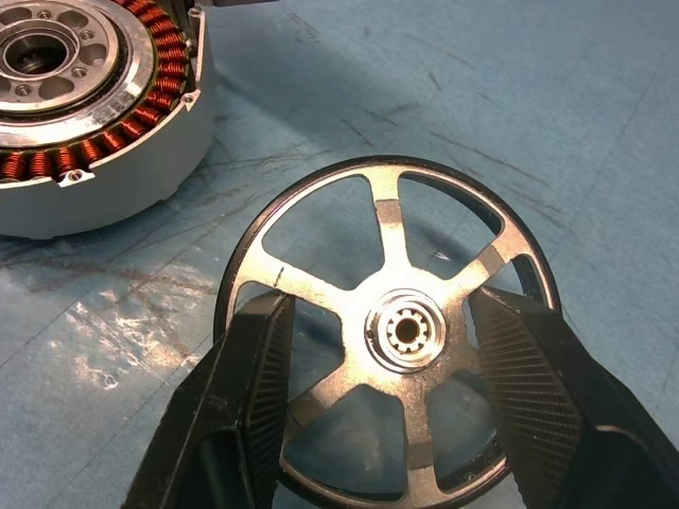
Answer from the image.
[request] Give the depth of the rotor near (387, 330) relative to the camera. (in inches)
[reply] 3.9 inches.
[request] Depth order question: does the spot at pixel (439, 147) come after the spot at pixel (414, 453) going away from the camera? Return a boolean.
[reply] True
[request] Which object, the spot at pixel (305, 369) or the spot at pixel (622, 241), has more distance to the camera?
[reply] The spot at pixel (622, 241).
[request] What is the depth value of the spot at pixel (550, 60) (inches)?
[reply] 7.2 inches.
